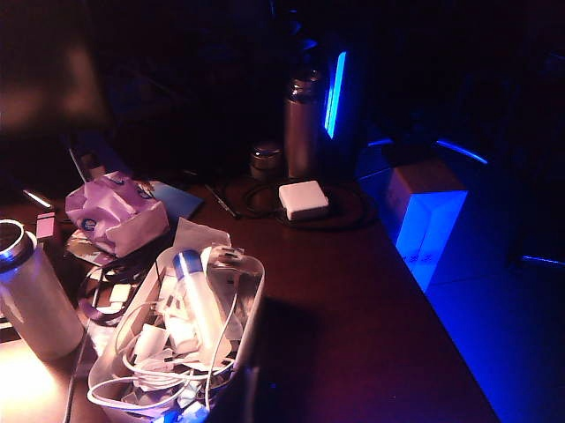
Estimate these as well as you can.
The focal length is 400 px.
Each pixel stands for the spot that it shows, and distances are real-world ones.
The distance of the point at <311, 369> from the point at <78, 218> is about 43.6 centimeters.
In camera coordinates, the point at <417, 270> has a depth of 92.1 centimeters.
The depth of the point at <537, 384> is 126.7 centimeters.
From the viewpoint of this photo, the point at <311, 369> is 53.1 centimeters away.
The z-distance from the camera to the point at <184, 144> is 91.5 centimeters.
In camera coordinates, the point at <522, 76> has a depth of 182.1 centimeters.
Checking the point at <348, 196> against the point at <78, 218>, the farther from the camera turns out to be the point at <348, 196>.
